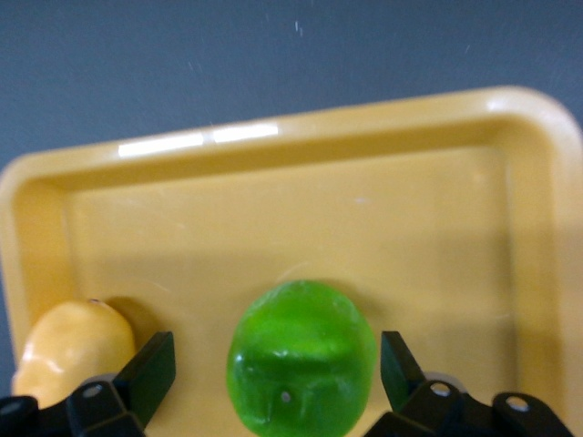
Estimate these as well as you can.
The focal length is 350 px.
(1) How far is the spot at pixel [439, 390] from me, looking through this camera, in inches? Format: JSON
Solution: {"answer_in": 4.1}
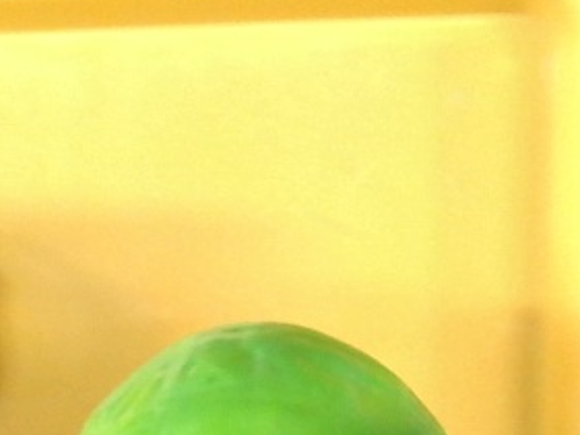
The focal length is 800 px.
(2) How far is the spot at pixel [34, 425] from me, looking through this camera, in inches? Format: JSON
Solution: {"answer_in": 13.0}
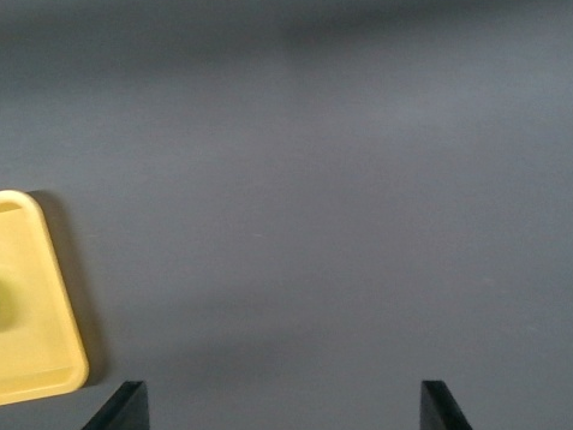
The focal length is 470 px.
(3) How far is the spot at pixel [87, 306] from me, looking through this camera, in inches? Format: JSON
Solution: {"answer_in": 24.1}
